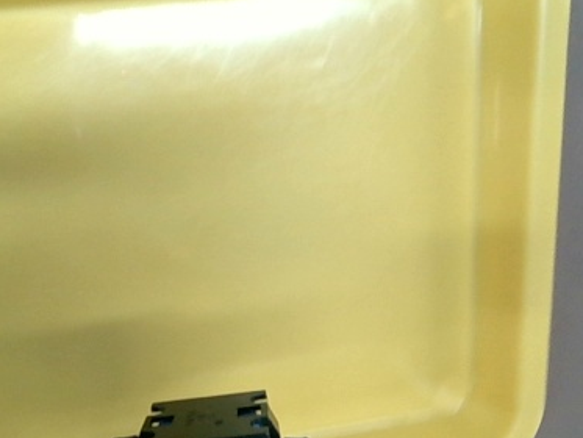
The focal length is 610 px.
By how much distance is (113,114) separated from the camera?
0.249 metres

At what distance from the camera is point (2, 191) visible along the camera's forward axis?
9.67 inches

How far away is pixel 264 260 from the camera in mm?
278

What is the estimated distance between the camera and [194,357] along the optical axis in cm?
28.2

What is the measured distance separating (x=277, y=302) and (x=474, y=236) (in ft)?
0.328

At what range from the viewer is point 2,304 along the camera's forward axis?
0.256m

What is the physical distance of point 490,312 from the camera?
0.982ft

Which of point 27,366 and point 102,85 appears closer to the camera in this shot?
point 102,85

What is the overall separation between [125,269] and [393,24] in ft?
0.516

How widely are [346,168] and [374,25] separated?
0.201ft

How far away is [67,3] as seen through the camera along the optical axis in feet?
0.767

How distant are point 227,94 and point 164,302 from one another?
97 millimetres

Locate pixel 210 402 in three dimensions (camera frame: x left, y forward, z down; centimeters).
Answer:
(2.2, 15.7, 4.9)

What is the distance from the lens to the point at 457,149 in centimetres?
28.6

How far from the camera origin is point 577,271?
12.47 inches

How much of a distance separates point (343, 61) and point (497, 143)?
7.8 centimetres

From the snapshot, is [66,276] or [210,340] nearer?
[66,276]

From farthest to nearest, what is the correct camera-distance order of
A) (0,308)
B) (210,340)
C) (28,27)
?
(210,340)
(0,308)
(28,27)

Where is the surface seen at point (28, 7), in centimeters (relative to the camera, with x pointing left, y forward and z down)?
(10.2, 23.1, -8.2)

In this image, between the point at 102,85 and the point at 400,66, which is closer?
the point at 102,85

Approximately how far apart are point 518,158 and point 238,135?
122 mm

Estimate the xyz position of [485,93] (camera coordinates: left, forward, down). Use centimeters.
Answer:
(-8.5, 27.7, -5.5)

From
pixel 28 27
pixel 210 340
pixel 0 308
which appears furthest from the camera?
pixel 210 340
